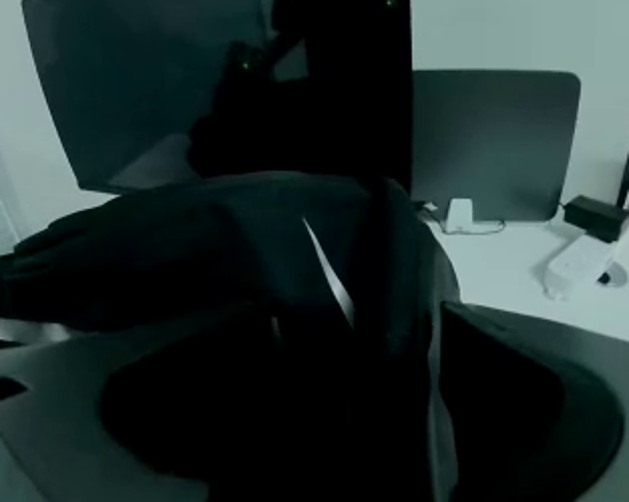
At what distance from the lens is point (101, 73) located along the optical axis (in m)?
0.335

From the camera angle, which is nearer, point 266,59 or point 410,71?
point 410,71

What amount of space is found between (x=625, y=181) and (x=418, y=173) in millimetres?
564

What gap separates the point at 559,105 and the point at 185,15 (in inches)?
18.85

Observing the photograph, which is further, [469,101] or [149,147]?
[149,147]

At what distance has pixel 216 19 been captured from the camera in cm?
24.1

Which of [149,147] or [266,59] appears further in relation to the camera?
[149,147]

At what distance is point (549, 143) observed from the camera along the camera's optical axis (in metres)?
0.329

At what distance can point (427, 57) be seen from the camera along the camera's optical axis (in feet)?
1.546

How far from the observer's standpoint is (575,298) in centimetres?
31.1

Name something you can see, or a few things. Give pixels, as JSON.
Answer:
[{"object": "backpack", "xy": [218, 254]}]

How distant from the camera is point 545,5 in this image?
1.087 feet

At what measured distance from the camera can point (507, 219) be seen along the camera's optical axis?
16.84 inches

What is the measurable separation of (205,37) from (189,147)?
5.68 inches

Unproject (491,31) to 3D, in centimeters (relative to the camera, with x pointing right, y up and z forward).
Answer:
(32.7, 39.2, 40.0)

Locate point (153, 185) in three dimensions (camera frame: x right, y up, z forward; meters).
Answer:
(-0.246, 0.088, 0.436)

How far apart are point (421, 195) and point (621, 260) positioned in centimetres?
32.5

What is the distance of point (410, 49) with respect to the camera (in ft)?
0.699
